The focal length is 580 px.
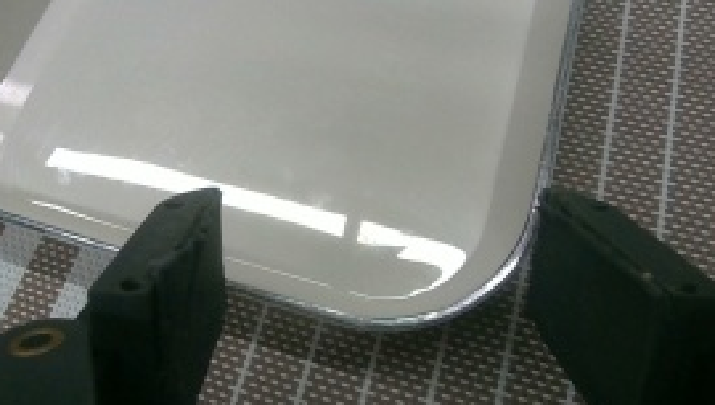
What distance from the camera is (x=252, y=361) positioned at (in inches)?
4.82

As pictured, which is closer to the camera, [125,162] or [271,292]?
[271,292]

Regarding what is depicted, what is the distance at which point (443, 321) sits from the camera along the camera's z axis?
0.376 ft

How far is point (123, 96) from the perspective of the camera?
151 mm

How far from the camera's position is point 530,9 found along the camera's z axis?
15.1 cm

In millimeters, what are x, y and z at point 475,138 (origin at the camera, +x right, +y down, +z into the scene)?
(28, -15, 138)

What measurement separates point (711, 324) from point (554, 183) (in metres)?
0.07

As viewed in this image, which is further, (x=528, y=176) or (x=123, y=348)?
(x=528, y=176)

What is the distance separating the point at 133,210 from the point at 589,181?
107 mm

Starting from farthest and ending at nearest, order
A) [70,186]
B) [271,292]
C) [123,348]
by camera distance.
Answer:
[70,186]
[271,292]
[123,348]

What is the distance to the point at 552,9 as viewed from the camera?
151 mm

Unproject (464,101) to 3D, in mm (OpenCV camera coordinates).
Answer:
(26, -25, 142)

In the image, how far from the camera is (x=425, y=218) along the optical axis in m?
0.13

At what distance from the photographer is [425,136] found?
139mm

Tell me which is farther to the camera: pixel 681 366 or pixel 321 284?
pixel 321 284

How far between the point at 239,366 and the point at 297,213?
0.04 metres

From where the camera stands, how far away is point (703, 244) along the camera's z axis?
125 millimetres

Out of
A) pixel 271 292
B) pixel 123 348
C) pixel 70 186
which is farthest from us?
pixel 70 186

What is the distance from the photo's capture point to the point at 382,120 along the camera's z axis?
0.14m

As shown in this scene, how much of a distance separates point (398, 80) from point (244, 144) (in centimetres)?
4.2

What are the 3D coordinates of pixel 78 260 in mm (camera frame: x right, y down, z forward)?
(-67, 14, 134)

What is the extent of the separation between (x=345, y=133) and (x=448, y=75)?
0.099ft
